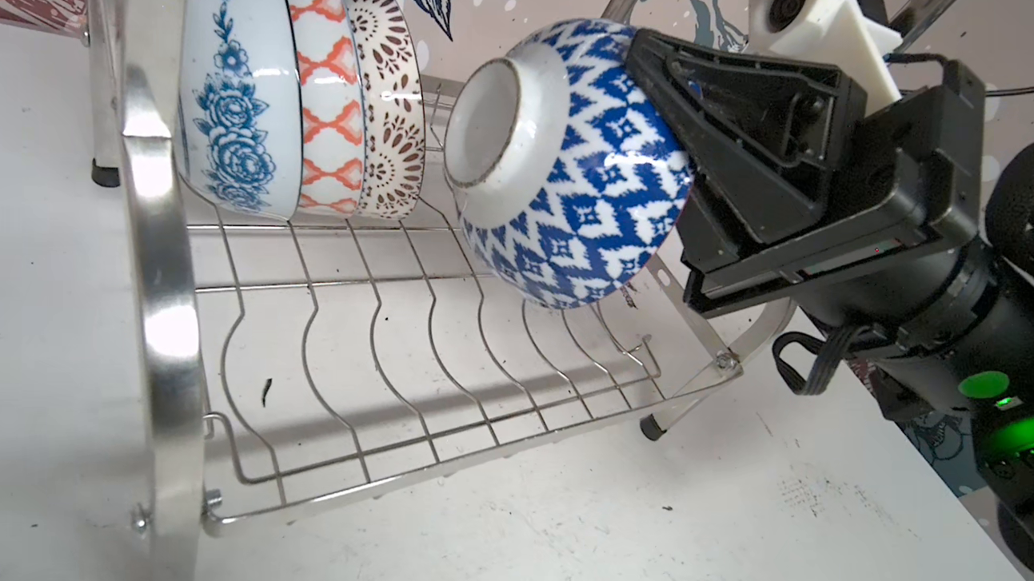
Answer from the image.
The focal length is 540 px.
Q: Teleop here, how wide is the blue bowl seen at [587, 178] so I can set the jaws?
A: Approximately 8.2 cm.
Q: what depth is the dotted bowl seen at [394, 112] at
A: Approximately 24.6 cm.
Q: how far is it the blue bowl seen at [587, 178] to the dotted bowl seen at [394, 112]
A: Approximately 10.3 cm.
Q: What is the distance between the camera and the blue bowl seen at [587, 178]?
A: Approximately 18.7 cm.
